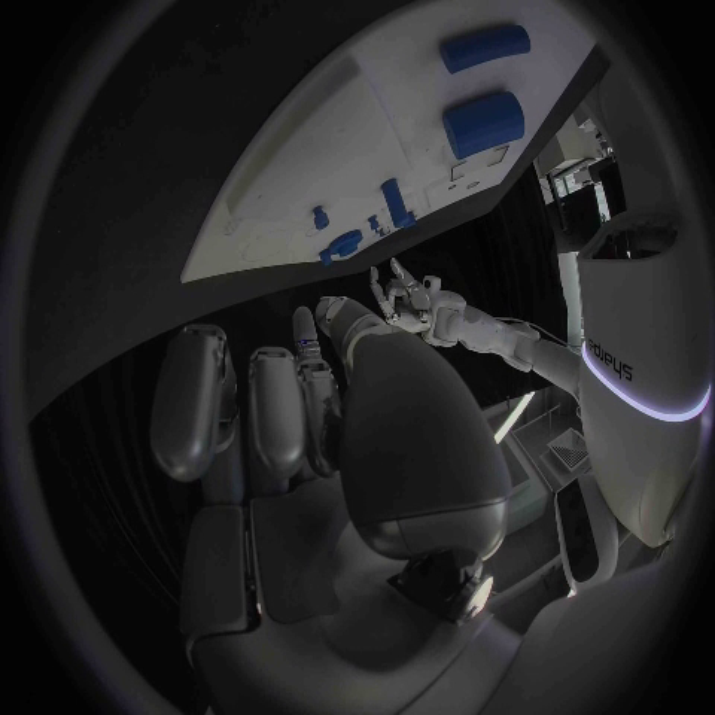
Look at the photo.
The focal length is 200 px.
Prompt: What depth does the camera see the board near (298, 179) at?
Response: 11.1 cm

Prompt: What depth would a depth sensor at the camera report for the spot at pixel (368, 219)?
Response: 28.0 cm

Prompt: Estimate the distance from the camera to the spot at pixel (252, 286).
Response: 33.6 cm

